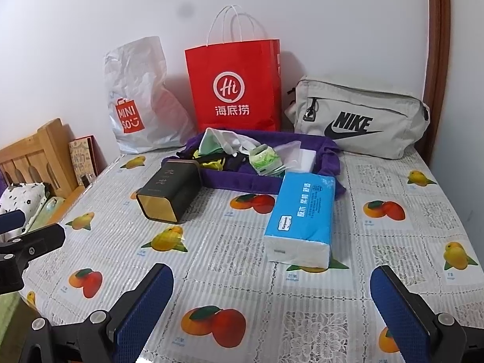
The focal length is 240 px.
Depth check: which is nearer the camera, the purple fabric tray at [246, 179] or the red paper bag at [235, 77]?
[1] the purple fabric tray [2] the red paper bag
1
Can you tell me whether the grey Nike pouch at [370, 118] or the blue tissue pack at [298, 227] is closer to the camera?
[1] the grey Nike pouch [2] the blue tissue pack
2
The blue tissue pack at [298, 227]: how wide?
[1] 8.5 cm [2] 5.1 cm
1
